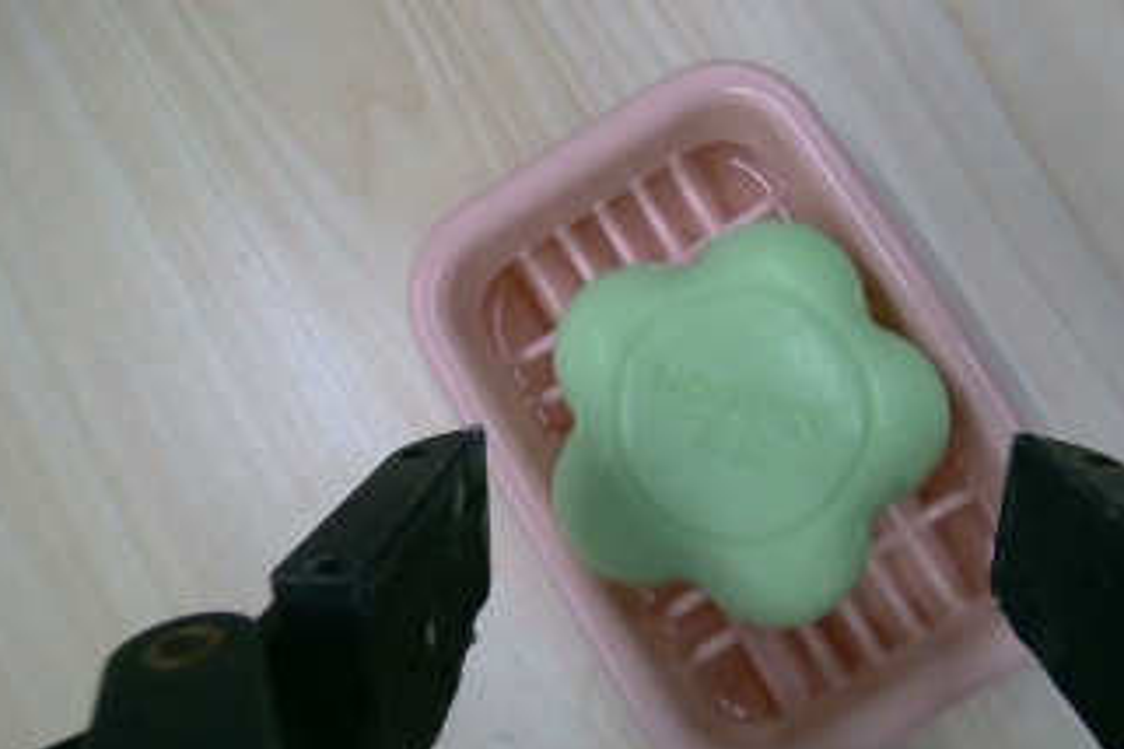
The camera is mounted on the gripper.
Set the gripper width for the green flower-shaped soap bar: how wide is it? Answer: Approx. 2.3in.
